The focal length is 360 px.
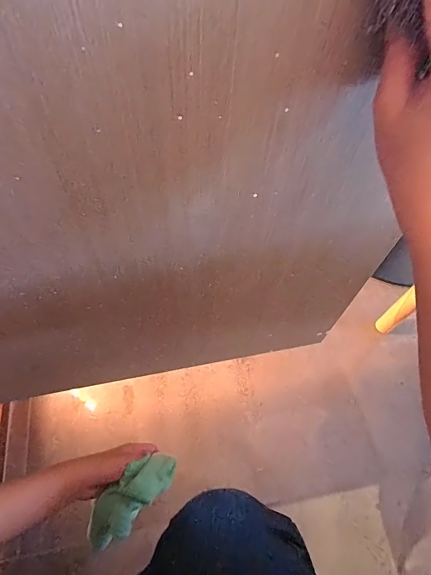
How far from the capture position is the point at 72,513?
0.69m

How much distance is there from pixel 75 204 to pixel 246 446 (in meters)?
0.64

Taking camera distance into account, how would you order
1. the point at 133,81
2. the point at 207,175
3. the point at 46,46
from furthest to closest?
the point at 207,175
the point at 133,81
the point at 46,46

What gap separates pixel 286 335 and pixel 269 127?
431 millimetres

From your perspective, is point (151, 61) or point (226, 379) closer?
point (151, 61)

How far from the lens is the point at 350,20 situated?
0.669 feet

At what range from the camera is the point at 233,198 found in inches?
12.25

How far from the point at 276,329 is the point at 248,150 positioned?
15.04 inches

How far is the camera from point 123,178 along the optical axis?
26.9 centimetres

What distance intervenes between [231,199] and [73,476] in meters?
0.41

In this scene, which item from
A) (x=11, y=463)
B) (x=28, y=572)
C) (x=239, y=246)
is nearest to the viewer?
(x=239, y=246)

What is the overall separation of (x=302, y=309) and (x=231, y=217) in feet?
0.89

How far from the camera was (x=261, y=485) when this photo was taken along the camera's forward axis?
72.5cm

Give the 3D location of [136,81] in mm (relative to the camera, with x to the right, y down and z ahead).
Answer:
(-47, -121, 210)

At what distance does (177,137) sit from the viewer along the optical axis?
0.814 ft

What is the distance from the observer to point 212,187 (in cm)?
29.4

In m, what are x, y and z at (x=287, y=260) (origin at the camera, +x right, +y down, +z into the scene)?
(0.084, -0.031, 0.415)

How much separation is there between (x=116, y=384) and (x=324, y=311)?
18.91 inches

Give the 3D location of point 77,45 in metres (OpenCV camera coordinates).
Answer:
(-0.073, -0.127, 0.188)

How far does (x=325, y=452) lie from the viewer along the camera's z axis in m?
0.75

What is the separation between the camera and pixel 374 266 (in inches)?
18.71

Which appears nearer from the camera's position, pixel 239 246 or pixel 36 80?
pixel 36 80

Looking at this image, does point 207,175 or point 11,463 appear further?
point 11,463
